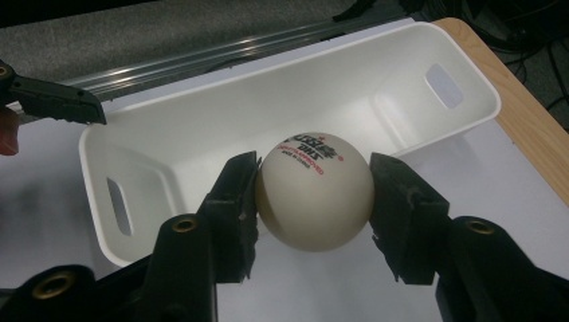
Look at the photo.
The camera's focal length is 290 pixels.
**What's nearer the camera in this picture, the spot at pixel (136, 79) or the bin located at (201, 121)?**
The bin located at (201, 121)

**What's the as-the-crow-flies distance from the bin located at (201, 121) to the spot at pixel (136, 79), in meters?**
1.026 m

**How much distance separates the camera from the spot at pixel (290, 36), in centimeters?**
121.8 cm

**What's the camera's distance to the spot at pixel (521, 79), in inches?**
47.4 in

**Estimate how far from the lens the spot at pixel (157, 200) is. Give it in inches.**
9.3 in

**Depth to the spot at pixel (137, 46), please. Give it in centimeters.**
114.6 cm

